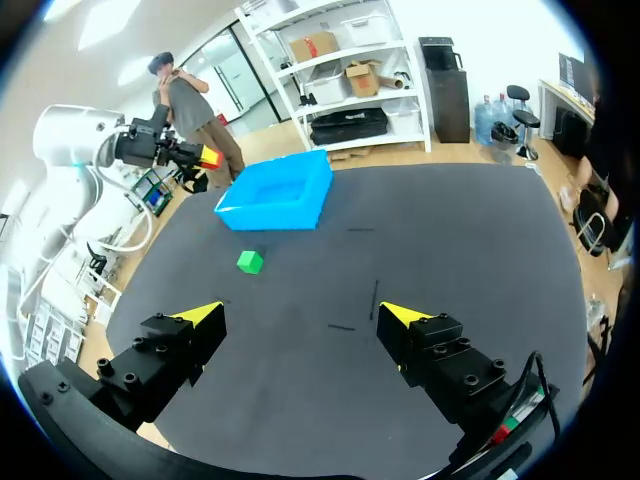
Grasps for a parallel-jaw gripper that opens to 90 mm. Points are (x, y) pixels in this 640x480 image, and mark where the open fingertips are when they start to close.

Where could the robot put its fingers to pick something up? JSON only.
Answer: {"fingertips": [[245, 281], [261, 249]]}

